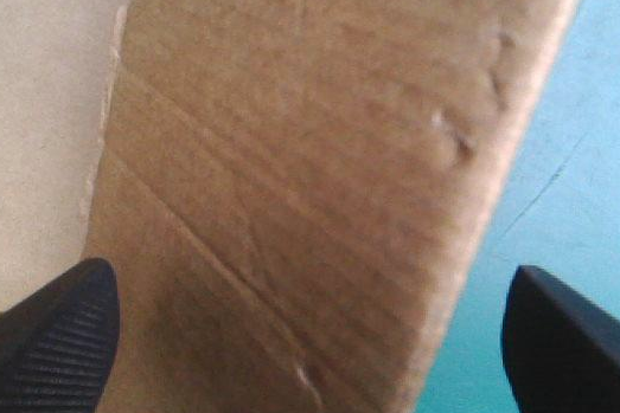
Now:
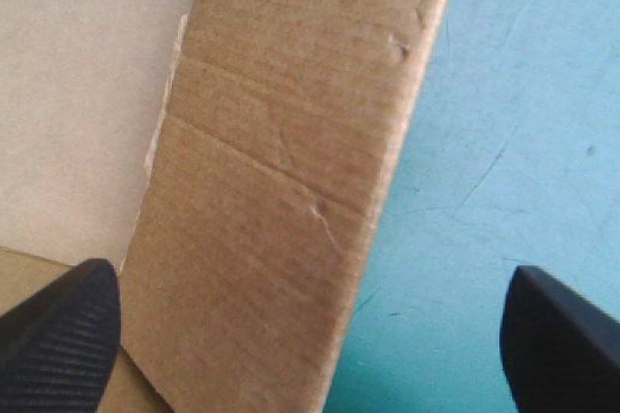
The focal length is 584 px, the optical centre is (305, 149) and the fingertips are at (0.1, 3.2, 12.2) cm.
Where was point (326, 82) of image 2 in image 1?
[321, 166]
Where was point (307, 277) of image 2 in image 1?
out of view
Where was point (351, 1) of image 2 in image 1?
[365, 34]
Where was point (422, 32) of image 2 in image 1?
[501, 117]
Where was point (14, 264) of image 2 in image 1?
out of view
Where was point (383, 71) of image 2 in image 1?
[421, 176]
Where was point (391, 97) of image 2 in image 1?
[436, 228]
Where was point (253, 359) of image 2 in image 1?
out of view
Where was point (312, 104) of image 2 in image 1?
[298, 197]
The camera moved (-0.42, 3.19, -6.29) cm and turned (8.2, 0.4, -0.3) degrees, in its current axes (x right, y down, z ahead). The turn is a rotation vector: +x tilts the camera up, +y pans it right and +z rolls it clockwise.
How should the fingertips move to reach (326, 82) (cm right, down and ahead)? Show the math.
In image 1: (321, 166)
Lens distortion: small
Corrected for the turn = (321, 166) rotated by (-8.2, -0.4, 0.3) degrees = (317, 251)
Shift in y = 251 - 82 = 169 px
Pixels from centre = 251 - 149 = 102 px
Depth = (focal length * move down - pixels from centre * move ahead) / shift = (584 * 3.19 - 102 * (-6.29)) / 169 = (1862.96 - (-641.58)) / 169 = 2504.54 / 169 = 14.8 cm
Right of the camera = (x - centre x) * depth / focal length = (326 - 305) * 14.8 / 584 = 0.5 cm
Down from the camera = (y - centre y) * depth / focal length = (82 - 149) * 14.8 / 584 = -1.7 cm
Offset = (right, down, depth) - fingertips = (0.5, -1.7, 14.8) - (0.1, 3.2, 12.2) = (0.4, -4.9, 2.6) cm
Is that point where the fingertips would close? no
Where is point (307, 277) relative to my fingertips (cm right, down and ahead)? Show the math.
In image 1: out of view, so can't triangulate
Depth by eye ≈ 14.6 cm
Right of the camera = (x - centre x) * depth / focal length = (307 - 305) * 14.6 / 584 = 0.0 cm
Down from the camera = (y - centre y) * depth / focal length = (277 - 149) * 14.6 / 584 = 3.2 cm
Offset = (right, down, depth) - fingertips = (0.0, 3.2, 14.6) - (0.1, 3.2, 12.2) = (-0.1, 0.0, 2.4) cm
Is that point where the fingertips would close? no
